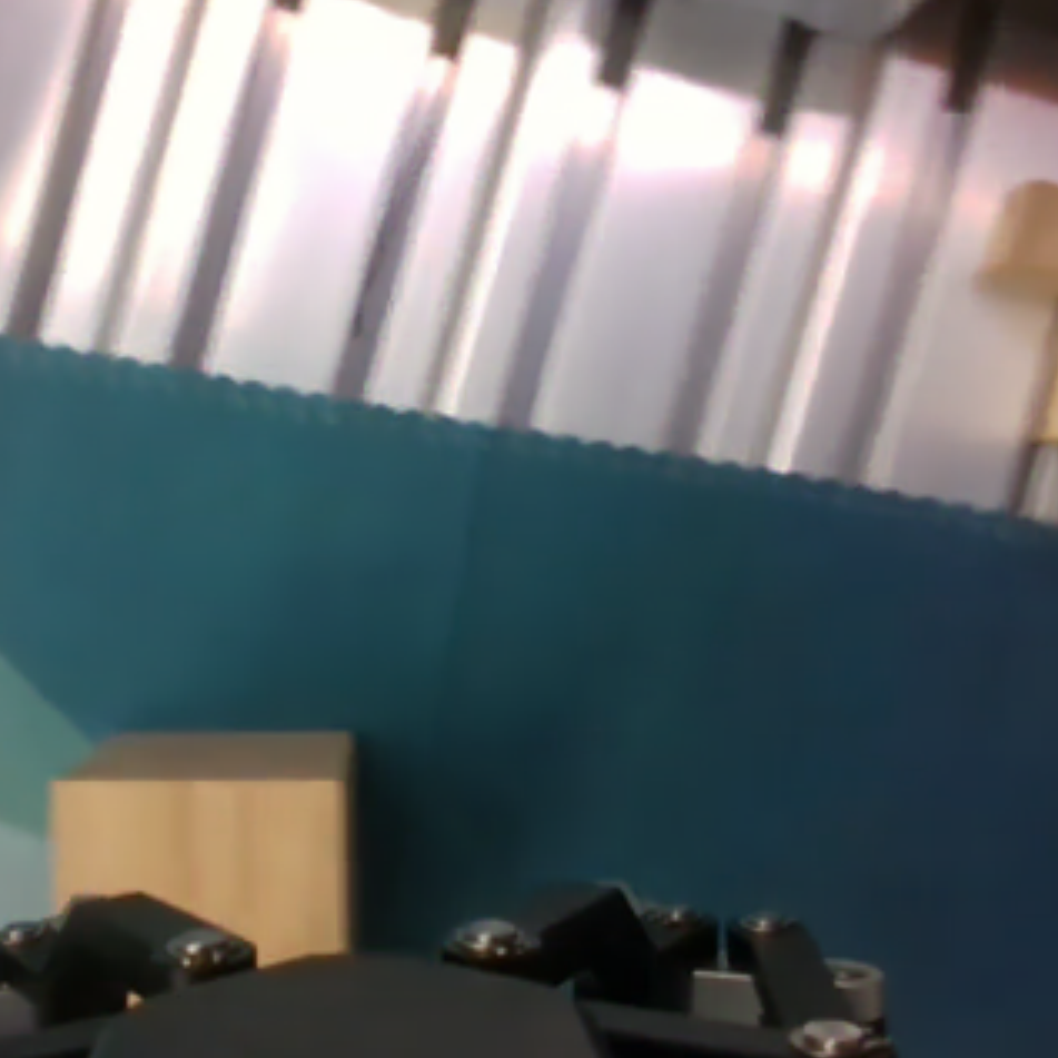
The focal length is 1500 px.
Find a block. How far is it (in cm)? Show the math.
Location: (198, 816)
Edges: (55, 847), (352, 847)
Size in the image = 352 - 55 = 297 px
Physical size ≈ 5.9 cm
Depth = focal length · physical size / size in the image = 1500 · 5.9 / 297 = 29.8 cm
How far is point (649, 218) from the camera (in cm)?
35.9
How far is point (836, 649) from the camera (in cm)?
35.5
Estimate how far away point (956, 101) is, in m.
0.360
